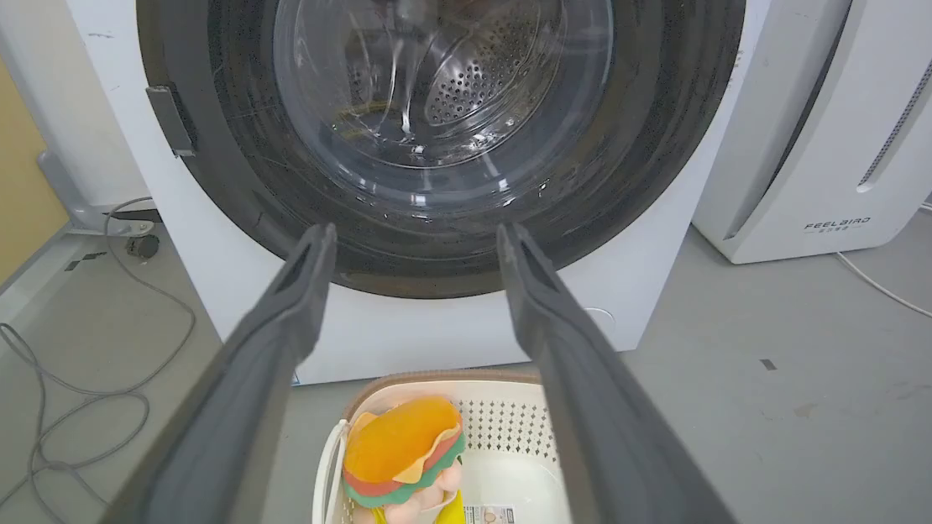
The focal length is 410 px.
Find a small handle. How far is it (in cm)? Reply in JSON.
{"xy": [171, 118], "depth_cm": 33.5}
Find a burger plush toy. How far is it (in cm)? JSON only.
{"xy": [405, 448], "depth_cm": 41.2}
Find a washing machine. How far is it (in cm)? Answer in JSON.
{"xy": [102, 12], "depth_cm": 31.8}
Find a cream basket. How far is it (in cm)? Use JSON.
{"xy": [513, 414], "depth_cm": 49.9}
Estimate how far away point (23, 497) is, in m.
0.53
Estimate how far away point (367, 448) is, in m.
0.41
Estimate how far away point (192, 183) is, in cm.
40.5
